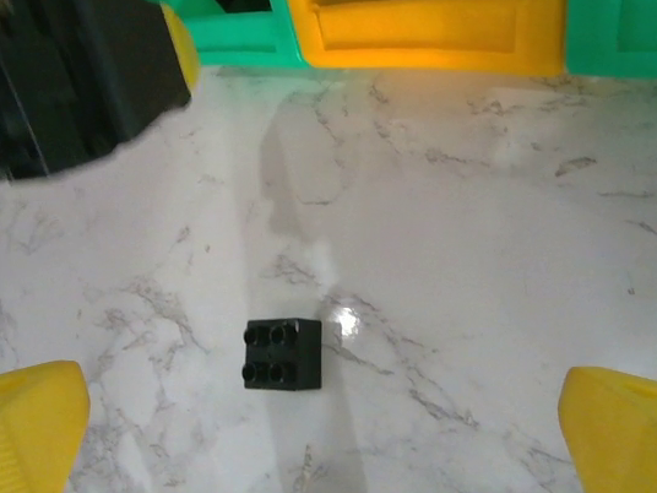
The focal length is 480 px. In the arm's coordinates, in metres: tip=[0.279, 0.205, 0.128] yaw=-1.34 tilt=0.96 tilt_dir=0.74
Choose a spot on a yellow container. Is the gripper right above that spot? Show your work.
Yellow container: pixel (365, 10)
Going straight down, the gripper lands at: (497, 389)
Error right in the picture ≈ -0.022 m
Error up in the picture ≈ 0.150 m
Picture right, in the arm's axes = (cos(yaw), sin(yaw)) = (cos(-1.34), sin(-1.34)) = (0.229, -0.973)
Picture up, in the arm's axes = (-sin(yaw), cos(yaw)) = (0.973, 0.229)
Move = error right × picture right + error up × picture up = -0.022 × (0.229, -0.973) + 0.150 × (0.973, 0.229) = (0.141, 0.056) m
New position = tip + move = (0.279, 0.205) + (0.141, 0.056) = (0.420, 0.261) m
Length of the move = √(0.141² + 0.056²) = 0.152 m
Lined up (within 0.02 m)? 0.152 ≥ 0.02, so no
